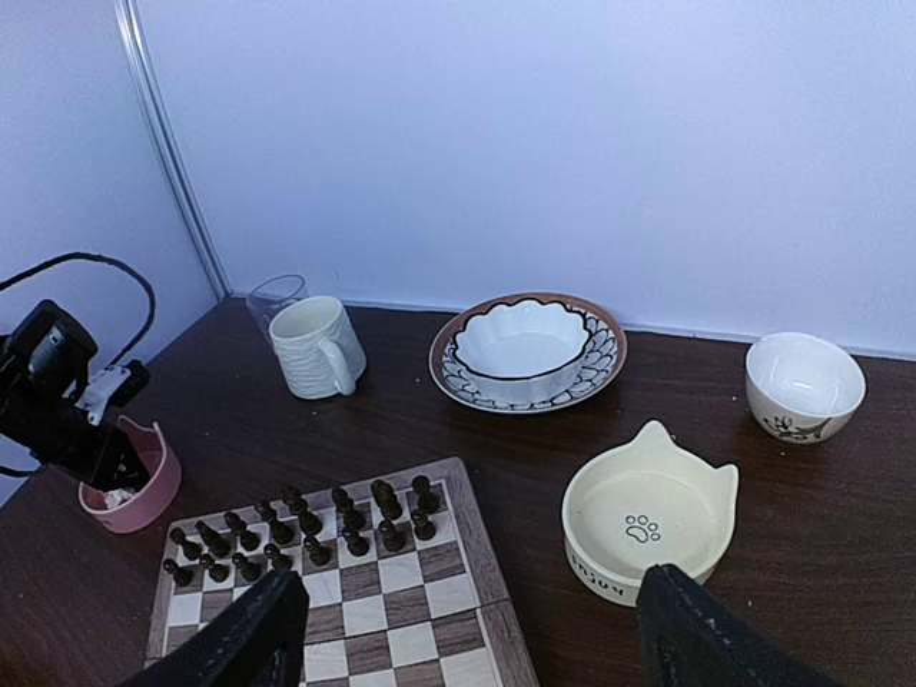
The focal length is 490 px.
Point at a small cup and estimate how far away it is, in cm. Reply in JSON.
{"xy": [317, 344], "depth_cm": 50.6}
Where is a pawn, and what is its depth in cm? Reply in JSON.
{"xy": [182, 576], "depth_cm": 32.1}
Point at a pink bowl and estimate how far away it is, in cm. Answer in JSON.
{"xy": [135, 514], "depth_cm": 39.5}
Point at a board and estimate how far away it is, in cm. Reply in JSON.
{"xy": [418, 616], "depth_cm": 29.0}
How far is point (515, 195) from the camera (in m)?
0.550
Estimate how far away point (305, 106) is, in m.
0.586
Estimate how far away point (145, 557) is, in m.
0.375
